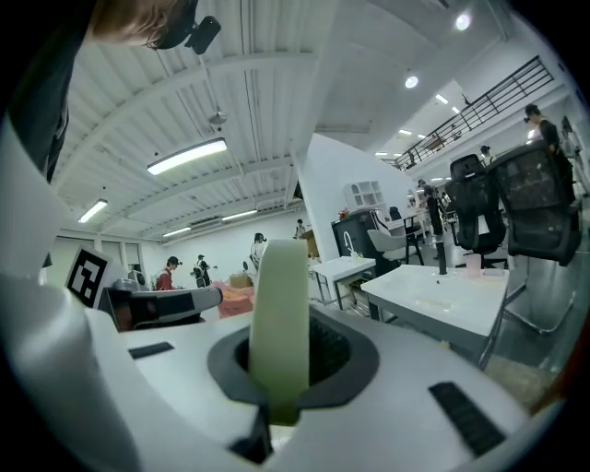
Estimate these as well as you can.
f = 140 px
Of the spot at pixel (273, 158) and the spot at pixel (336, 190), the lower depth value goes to the spot at pixel (273, 158).
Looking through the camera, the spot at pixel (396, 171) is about 369 centimetres away.
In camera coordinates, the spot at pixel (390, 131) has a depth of 496 centimetres.
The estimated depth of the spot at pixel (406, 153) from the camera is 511 centimetres.
